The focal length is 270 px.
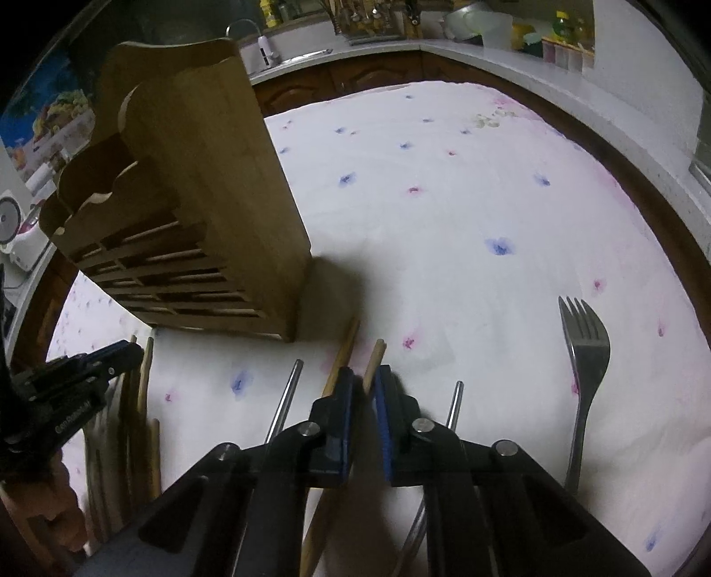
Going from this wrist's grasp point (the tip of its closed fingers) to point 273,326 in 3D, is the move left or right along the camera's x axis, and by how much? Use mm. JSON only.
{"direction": "left", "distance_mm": 46}

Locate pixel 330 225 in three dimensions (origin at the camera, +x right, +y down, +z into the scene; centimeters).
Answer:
(-2.2, -5.6, 18.8)

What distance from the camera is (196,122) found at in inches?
2.42

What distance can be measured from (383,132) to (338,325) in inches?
9.20

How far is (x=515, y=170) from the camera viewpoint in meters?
0.187

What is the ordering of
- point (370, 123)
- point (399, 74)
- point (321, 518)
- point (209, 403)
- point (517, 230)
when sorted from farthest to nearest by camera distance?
point (399, 74) → point (370, 123) → point (517, 230) → point (209, 403) → point (321, 518)

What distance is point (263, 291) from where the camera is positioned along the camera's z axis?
0.382 ft

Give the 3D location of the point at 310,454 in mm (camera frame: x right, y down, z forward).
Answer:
(-14, 42, 68)

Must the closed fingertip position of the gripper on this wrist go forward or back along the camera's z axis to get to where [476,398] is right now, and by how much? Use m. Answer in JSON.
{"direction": "back", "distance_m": 0.019}

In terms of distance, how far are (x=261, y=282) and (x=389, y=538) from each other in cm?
12.6

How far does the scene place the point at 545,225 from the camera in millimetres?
152

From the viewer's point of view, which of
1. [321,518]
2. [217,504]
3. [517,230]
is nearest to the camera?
[217,504]

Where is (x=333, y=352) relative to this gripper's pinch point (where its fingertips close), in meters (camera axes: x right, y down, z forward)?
(-0.015, -0.013, 0.008)

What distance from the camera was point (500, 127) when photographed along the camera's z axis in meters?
0.231

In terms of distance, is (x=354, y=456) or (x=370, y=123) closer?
(x=354, y=456)

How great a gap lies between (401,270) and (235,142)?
4.31 inches

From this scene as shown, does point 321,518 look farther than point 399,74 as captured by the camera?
No

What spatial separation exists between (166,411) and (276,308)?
0.107 metres

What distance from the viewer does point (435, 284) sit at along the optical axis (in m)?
0.146

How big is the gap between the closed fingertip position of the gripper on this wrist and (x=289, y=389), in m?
0.038

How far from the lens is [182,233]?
7.7 cm

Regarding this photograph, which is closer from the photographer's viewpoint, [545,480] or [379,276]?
[545,480]

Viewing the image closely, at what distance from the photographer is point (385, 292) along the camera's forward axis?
149mm

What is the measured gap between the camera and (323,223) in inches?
7.49

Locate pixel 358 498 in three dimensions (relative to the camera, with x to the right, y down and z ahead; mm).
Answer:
(-1, 84, 97)

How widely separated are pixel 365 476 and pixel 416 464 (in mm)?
52

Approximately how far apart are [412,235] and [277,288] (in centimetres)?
9.0
